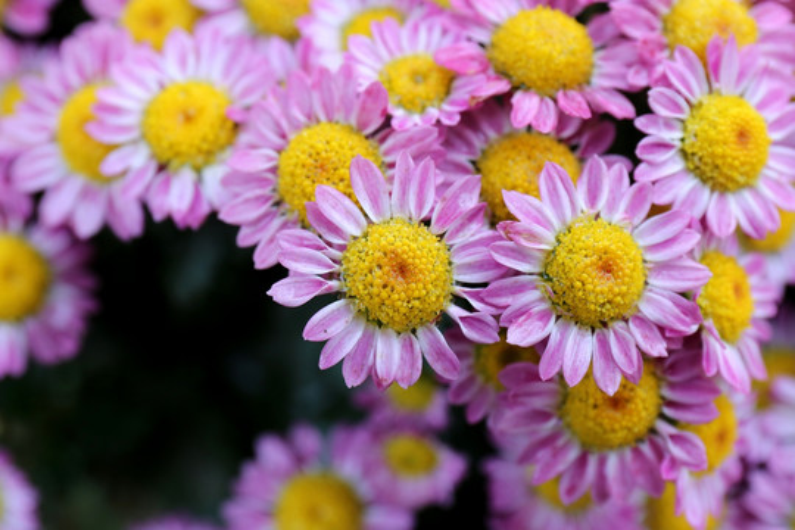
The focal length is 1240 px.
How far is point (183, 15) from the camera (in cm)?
24.8
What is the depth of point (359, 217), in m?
0.192
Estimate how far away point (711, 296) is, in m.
0.203
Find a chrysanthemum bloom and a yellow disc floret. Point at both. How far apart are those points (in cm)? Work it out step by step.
Chrysanthemum bloom: pixel (595, 273), depth ≈ 18.8 cm
Yellow disc floret: pixel (398, 274), depth ≈ 18.7 cm
Gap in the image plane ≈ 3.0 cm
Depth gap = 18.8 - 18.7 = 0.1 cm
Distance = √(gap in the image plane² + depth gap²) = √(3.0² + 0.1²) = 3.0 cm
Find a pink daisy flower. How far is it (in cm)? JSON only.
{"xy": [389, 273], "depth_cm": 18.7}
